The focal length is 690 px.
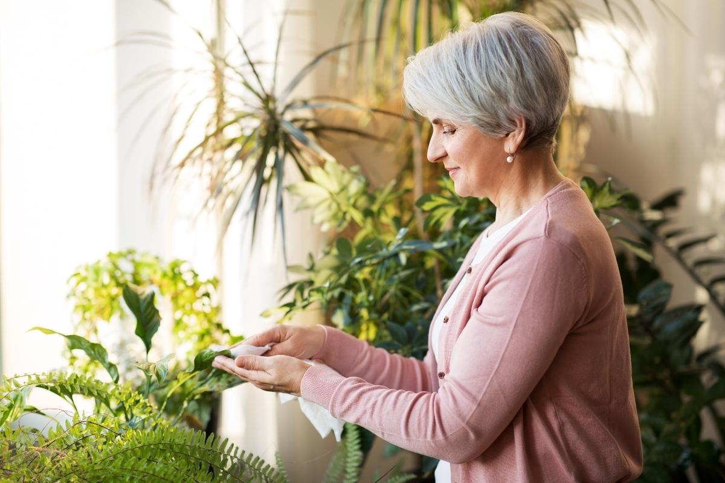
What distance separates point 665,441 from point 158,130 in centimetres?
188

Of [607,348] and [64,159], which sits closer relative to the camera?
[607,348]

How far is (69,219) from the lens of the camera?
2.25m

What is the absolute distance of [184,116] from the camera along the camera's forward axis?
2389mm

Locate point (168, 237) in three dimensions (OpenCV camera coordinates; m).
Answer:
(-0.68, -0.01, 2.46)

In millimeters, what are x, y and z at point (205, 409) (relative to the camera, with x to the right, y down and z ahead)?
(-426, 455, 1887)

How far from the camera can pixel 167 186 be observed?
2404mm

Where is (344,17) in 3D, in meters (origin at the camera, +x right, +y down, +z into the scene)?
(-0.06, -0.77, 2.38)

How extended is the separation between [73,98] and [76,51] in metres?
0.15

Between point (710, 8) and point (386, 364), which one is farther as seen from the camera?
point (710, 8)

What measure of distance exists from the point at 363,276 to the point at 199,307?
549 millimetres

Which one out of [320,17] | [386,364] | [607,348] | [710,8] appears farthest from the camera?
[710,8]

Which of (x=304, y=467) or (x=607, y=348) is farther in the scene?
(x=304, y=467)

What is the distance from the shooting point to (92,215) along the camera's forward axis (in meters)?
2.30

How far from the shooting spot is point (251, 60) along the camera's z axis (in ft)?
7.43

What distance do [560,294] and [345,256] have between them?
85cm

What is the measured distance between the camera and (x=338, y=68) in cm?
269

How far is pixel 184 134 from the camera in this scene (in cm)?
192

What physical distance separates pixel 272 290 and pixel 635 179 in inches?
83.9

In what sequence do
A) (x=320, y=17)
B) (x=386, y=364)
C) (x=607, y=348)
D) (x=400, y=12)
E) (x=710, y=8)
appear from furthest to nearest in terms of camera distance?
(x=710, y=8)
(x=320, y=17)
(x=400, y=12)
(x=386, y=364)
(x=607, y=348)

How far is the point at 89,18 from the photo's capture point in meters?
2.20

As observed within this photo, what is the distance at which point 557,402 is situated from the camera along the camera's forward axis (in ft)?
3.58

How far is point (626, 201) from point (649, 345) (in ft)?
1.80
